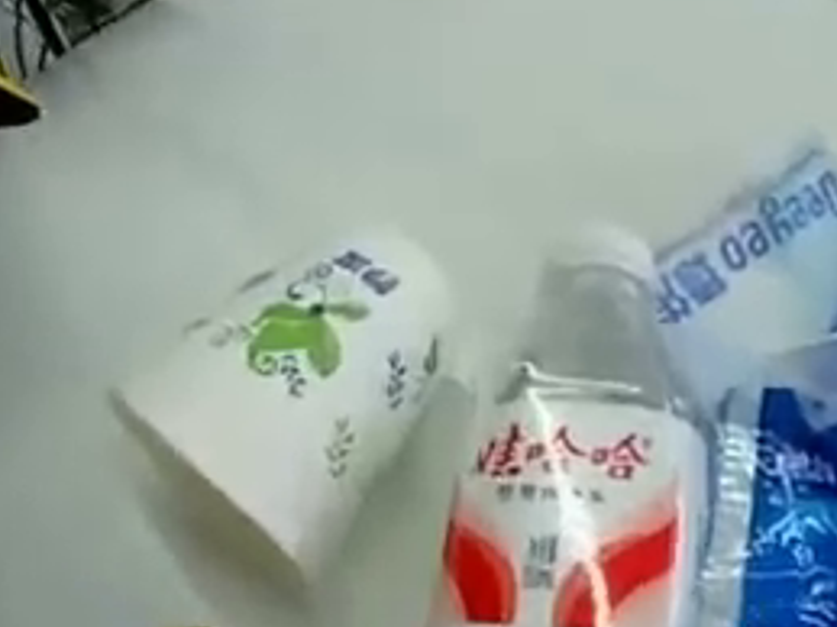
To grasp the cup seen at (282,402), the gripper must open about 6 cm.
